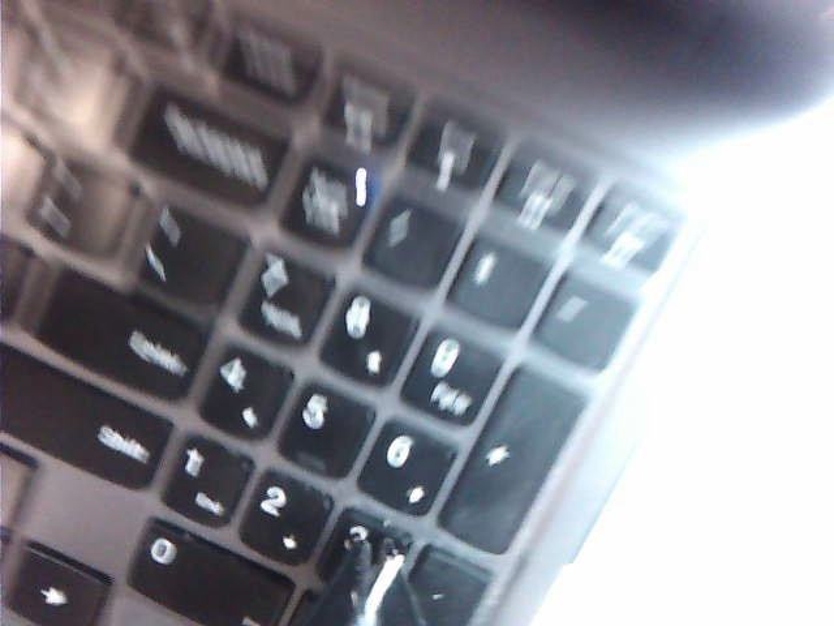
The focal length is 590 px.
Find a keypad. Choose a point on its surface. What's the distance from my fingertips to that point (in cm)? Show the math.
Where the fingertips would meet: pixel (369, 541), depth ~ 9.6 cm
Keypad: pixel (250, 385), depth ~ 10.1 cm
Ahead = object depth - fingertip depth = 10.1 - 9.6 = 0.5 cm
Right of the fingertips ~ -2.1 cm
Down from the fingertips ~ -2.4 cm
Distance = sqrt(ahead**2 + right**2 + down**2) = sqrt(0.5**2 + (-2.1)**2 + (-2.4)**2) = 3.2 cm
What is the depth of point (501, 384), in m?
0.098
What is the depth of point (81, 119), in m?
0.097
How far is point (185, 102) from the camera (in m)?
0.096
